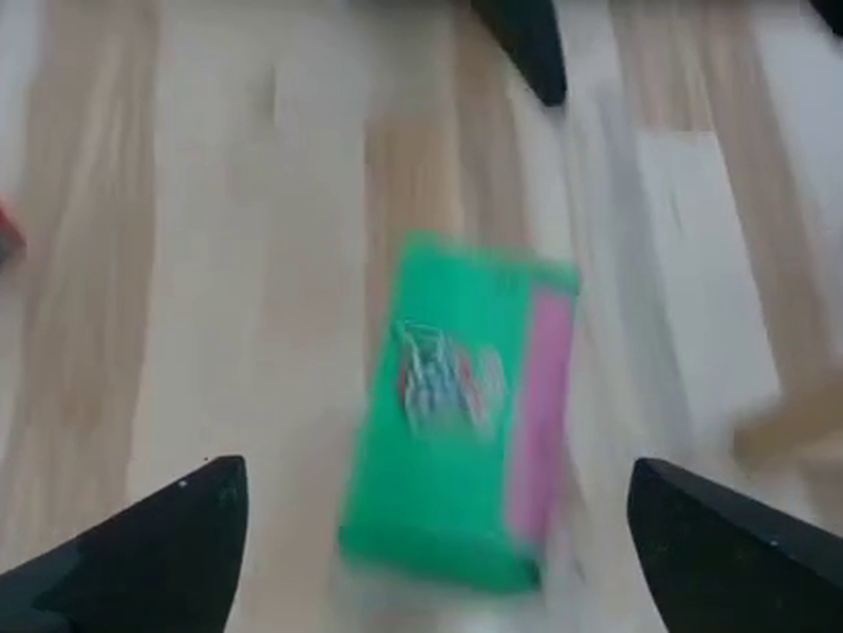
remaining stroke from the jaw tips to the green cereal box at column 459, row 412 ... 40 mm
lateral gap from the jaws to the green cereal box at column 459, row 412 ... right 7 mm
